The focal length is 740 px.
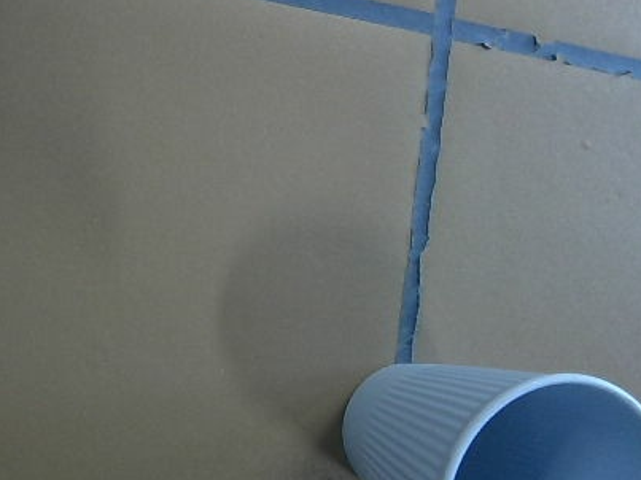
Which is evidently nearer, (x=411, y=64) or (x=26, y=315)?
(x=26, y=315)

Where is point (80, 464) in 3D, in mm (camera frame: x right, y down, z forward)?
(-93, 87, 281)

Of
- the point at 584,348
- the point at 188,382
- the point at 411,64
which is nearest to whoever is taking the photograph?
the point at 188,382

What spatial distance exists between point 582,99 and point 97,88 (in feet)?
0.728

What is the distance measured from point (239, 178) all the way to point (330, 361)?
8.6 cm

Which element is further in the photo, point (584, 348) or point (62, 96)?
point (584, 348)

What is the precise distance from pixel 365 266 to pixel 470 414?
0.108 m

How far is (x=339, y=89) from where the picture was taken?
31.6 cm

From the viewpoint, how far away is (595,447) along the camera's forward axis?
26.1 centimetres

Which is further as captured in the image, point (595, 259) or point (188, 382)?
point (595, 259)

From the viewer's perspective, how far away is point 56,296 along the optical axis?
10.94 inches

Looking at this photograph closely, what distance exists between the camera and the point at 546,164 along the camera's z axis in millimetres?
350

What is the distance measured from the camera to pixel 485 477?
12.02 inches

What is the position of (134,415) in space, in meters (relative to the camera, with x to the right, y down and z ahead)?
(-0.073, 0.069, 0.288)

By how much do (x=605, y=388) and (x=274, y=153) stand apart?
15.2 centimetres

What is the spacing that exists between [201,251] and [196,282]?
0.012 meters

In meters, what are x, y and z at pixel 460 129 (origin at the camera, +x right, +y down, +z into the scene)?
(0.062, -0.049, 0.336)

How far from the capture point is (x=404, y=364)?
31.6 cm

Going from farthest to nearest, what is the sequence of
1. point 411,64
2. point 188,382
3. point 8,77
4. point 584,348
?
point 584,348
point 411,64
point 188,382
point 8,77

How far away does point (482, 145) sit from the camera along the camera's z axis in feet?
1.113

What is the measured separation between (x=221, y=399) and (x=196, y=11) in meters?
0.158

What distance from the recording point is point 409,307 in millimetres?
328

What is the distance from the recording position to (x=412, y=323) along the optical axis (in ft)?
1.076
